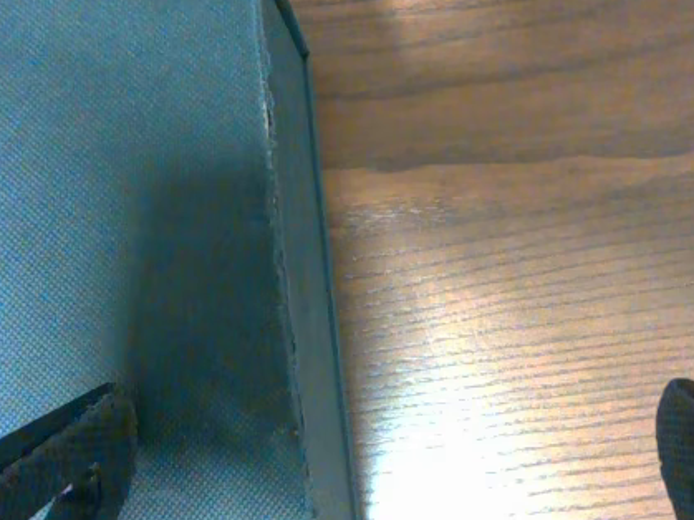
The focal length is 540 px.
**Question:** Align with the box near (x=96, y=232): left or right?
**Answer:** left

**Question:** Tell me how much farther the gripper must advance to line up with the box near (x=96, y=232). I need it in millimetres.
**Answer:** 35 mm

